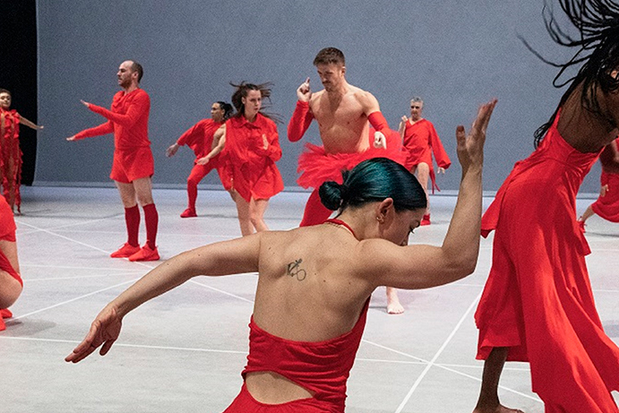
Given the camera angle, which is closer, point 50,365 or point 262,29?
point 50,365

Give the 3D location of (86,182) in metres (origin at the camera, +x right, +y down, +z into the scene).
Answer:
(-4.17, -0.44, 18.85)

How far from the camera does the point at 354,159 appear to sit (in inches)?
242

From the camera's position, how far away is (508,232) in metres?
3.83

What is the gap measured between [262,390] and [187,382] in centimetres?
252

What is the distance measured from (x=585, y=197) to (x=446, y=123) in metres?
2.67

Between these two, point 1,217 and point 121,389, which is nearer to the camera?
point 121,389

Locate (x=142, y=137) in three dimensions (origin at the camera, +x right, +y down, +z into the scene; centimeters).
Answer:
(-152, -63, 924)

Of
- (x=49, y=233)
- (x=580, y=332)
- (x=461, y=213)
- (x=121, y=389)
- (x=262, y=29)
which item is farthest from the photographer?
(x=262, y=29)

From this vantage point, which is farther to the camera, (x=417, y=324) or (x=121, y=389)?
(x=417, y=324)

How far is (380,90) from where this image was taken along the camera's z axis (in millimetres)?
17066

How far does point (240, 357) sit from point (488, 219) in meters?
1.81

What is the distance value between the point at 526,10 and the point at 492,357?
43.9 ft

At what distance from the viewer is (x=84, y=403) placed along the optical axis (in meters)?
4.38

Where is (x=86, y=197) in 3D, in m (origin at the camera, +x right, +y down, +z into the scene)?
(-3.64, -0.14, 16.46)

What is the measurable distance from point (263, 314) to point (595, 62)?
1937 mm

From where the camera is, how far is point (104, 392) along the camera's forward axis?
15.0 ft

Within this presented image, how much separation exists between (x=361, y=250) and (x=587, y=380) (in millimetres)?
1701

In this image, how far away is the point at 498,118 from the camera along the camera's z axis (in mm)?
16692

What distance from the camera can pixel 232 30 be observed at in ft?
57.7

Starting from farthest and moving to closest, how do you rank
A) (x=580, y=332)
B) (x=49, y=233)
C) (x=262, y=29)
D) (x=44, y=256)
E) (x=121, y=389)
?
1. (x=262, y=29)
2. (x=49, y=233)
3. (x=44, y=256)
4. (x=121, y=389)
5. (x=580, y=332)

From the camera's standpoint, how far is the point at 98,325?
2.32 metres

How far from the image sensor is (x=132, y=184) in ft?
30.6
